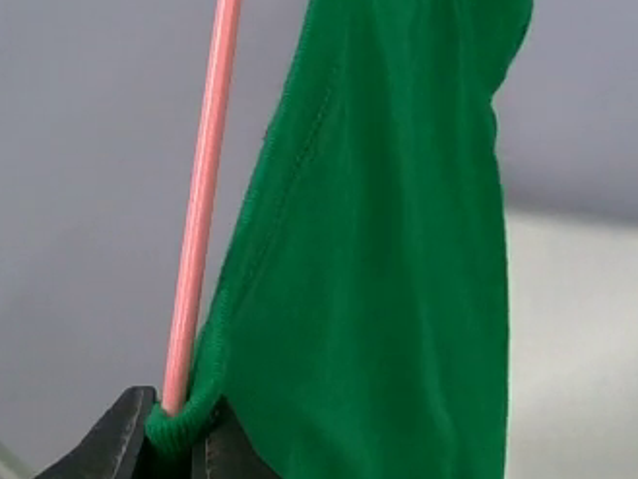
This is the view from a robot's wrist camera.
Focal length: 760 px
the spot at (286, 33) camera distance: 96.0 cm
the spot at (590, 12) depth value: 82.9 cm
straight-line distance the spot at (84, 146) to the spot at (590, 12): 52.2 cm
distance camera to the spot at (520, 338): 83.2 cm
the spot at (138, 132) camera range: 79.1 cm
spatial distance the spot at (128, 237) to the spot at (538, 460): 46.4 cm
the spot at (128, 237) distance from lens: 80.3 cm
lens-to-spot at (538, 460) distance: 72.6 cm
